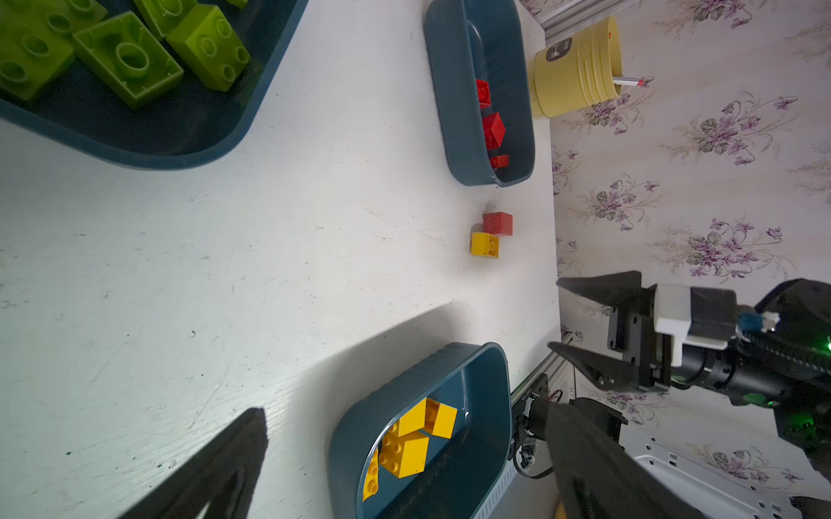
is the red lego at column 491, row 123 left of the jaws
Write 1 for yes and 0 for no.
0
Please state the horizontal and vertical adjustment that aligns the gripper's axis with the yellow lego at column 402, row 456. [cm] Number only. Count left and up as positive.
[0, -21]
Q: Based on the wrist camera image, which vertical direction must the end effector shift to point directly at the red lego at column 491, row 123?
up
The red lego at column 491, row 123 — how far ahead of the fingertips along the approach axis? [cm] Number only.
40
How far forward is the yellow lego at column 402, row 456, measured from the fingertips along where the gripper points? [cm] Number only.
11
